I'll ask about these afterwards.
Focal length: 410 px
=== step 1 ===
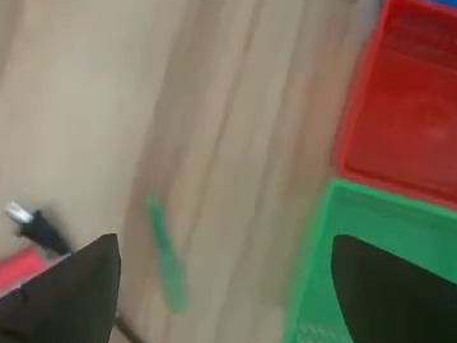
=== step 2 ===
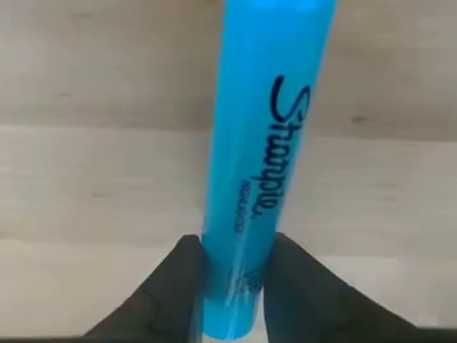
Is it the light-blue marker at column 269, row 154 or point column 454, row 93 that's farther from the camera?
point column 454, row 93
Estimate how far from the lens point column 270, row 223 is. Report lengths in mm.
86 mm
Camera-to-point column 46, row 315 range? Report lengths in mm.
163 mm
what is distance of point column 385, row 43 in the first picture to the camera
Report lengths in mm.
309 mm
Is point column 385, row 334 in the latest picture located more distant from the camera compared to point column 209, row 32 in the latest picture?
no
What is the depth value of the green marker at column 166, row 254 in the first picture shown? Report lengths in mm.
295 mm
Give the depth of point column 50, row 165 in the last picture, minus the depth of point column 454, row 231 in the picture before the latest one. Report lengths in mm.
-194 mm
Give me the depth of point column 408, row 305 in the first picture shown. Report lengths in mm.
77 mm
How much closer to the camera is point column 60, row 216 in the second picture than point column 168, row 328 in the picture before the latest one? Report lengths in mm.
170 mm
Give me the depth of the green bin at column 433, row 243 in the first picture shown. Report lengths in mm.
319 mm
